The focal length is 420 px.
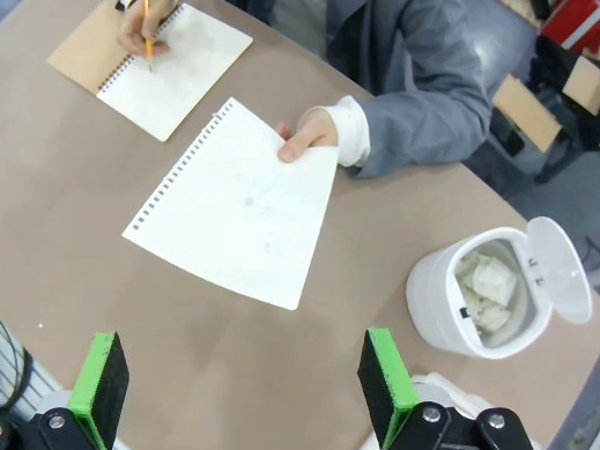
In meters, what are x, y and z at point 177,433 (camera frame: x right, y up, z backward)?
(-0.156, -0.267, -0.479)

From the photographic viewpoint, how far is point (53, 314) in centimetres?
49.6

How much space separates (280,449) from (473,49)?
59.9 centimetres

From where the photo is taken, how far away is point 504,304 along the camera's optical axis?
0.47m

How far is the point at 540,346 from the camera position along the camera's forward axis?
1.758 ft

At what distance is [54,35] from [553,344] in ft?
3.11

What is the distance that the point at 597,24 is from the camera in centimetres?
138.7

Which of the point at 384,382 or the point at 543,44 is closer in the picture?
the point at 384,382

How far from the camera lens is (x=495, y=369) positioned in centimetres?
52.4

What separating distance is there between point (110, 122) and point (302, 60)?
0.30m

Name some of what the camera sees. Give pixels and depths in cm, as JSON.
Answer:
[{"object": "white bin", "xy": [482, 289], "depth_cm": 46.7}]

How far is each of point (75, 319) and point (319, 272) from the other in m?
0.33

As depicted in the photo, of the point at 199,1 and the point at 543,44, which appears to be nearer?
the point at 199,1

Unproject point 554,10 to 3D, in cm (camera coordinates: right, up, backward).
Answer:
(124.1, 104.3, -158.6)

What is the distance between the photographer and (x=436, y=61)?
530 millimetres

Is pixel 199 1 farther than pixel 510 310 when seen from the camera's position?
Yes

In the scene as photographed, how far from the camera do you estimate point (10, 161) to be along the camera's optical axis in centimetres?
53.4

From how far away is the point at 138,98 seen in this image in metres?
0.56
